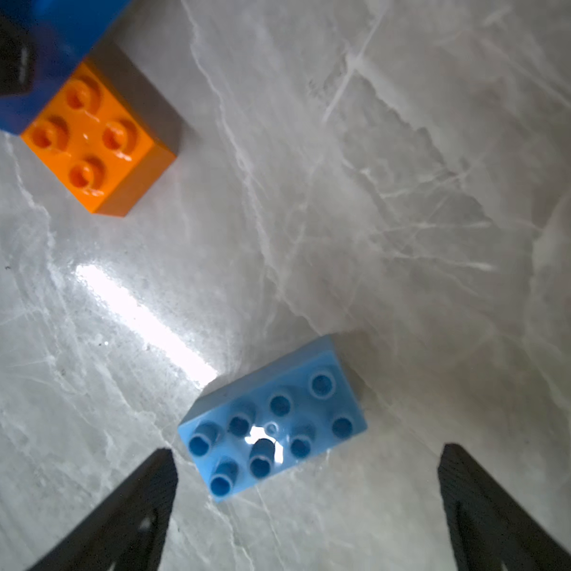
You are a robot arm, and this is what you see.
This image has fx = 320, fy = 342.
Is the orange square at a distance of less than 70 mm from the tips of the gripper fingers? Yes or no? no
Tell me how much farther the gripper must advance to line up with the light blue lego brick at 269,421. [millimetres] Close to 19 mm.
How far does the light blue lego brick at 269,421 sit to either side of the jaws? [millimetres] Maybe 12 mm left.
